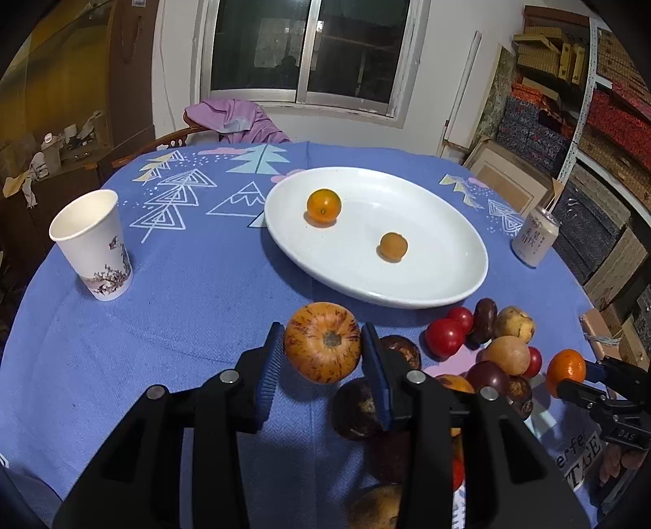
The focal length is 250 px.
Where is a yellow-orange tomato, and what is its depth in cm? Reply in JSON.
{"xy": [324, 202], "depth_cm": 25.8}
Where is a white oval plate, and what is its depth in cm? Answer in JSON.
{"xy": [444, 265], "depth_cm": 26.0}
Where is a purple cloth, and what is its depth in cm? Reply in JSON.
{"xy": [243, 122], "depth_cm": 83.6}
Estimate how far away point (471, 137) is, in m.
1.238
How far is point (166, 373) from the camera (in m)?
0.141
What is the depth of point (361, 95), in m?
1.185
